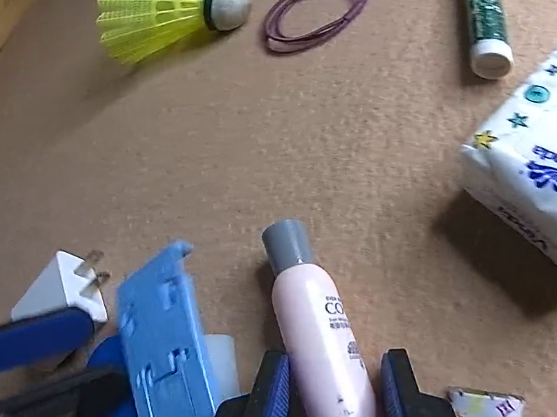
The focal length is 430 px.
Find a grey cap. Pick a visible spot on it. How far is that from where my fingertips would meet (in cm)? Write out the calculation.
Where the fingertips would meet: at (337, 370), depth ~ 12.9 cm
Grey cap: at (287, 238), depth ~ 13.5 cm
Ahead = object depth - fingertip depth = 13.5 - 12.9 = 0.6 cm
Right of the fingertips ~ -1.6 cm
Down from the fingertips ~ -4.1 cm
Total distance = sqrt(ahead**2 + right**2 + down**2) = sqrt(0.6**2 + (-1.6)**2 + (-4.1)**2) = 4.4 cm
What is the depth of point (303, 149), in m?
0.164
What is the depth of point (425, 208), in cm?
14.0
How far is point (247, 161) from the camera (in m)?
0.172
